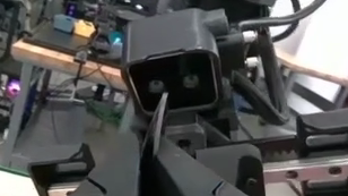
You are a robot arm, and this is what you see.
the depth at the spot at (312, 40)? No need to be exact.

roughly 445 cm

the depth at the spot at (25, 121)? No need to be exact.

roughly 224 cm

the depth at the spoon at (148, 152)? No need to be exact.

roughly 9 cm

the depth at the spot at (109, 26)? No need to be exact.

roughly 235 cm

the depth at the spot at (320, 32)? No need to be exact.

roughly 441 cm

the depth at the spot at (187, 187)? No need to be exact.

roughly 7 cm

